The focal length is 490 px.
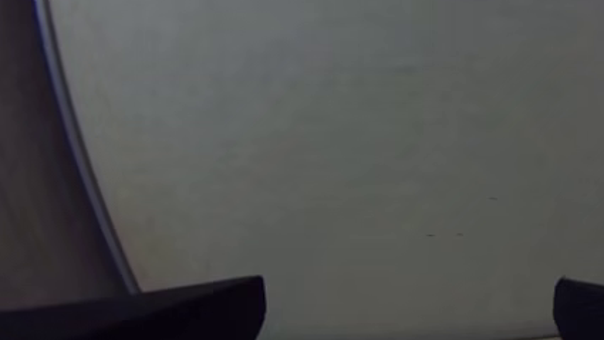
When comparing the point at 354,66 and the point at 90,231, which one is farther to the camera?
the point at 90,231

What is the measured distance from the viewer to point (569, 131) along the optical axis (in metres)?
0.401

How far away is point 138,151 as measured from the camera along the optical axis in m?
0.535

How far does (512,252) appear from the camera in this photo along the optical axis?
0.460 meters

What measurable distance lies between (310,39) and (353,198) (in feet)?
0.527

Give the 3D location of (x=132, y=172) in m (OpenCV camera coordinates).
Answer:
(-0.198, 0.004, 0.548)

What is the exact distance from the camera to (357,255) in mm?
509

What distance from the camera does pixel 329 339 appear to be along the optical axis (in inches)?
22.17

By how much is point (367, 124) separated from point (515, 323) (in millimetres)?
277

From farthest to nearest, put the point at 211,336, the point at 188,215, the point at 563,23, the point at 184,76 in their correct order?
the point at 188,215
the point at 184,76
the point at 563,23
the point at 211,336

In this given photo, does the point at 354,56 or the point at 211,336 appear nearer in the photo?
the point at 211,336

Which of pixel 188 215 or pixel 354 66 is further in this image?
pixel 188 215

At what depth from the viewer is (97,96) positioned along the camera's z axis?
0.524 metres

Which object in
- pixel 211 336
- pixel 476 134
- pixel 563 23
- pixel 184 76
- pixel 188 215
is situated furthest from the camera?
pixel 188 215

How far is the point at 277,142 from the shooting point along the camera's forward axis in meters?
0.485

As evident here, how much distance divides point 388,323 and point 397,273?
0.228ft

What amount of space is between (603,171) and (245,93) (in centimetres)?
35.5

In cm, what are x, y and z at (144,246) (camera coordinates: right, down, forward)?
(-19.8, 9.3, 58.5)

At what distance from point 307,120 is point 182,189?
0.170 meters

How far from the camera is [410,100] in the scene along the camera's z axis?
17.09 inches

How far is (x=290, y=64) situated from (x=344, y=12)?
0.231 ft

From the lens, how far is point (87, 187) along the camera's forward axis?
56.1cm

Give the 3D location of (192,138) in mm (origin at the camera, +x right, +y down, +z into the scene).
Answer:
(-116, -32, 509)
